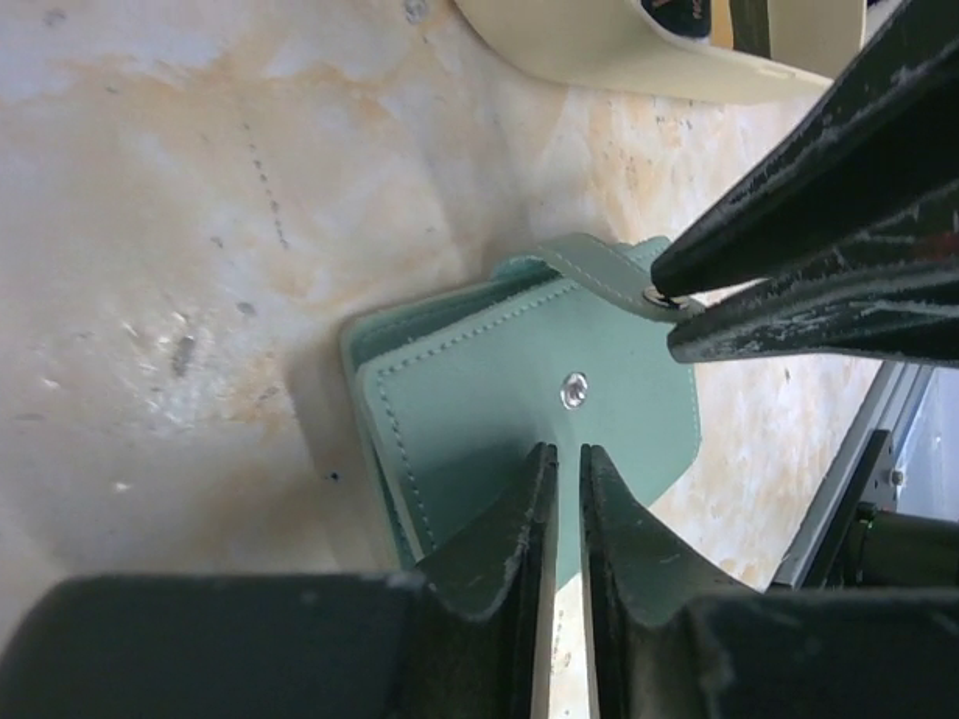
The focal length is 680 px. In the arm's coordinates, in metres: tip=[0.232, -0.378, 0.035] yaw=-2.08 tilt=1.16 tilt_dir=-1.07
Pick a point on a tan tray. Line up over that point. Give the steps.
Tan tray: pixel (581, 42)
Where the gripper would land: (490, 453)
Offset right in the picture ≈ -0.007 m (measured parallel to the ground, though from here the point appears right of the landing spot)
Offset up in the picture ≈ 0.089 m
Picture right, in the arm's axes = (cos(yaw), sin(yaw)) = (cos(-2.08), sin(-2.08)) = (-0.487, -0.873)
Picture up, in the arm's axes = (-sin(yaw), cos(yaw)) = (0.873, -0.487)
Move = offset right · picture right + offset up · picture up = -0.007 · (-0.487, -0.873) + 0.089 · (0.873, -0.487) = (0.081, -0.037) m
Target = tip + move = (0.232, -0.378) + (0.081, -0.037) = (0.313, -0.415) m
Length of the move = √(0.081² + (-0.037)²) = 0.089 m
Lined up before the move (within 0.02 m)? 0.089 ≥ 0.02, so no
